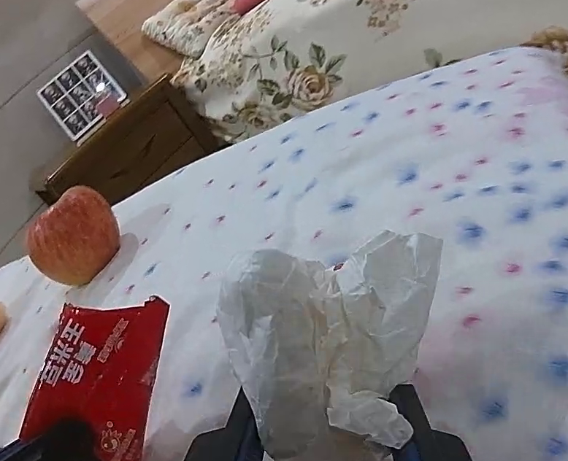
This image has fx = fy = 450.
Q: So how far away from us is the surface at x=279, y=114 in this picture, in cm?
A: That's 123.9 cm.
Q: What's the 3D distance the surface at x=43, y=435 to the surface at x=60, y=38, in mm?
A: About 1761 mm, straight-line.
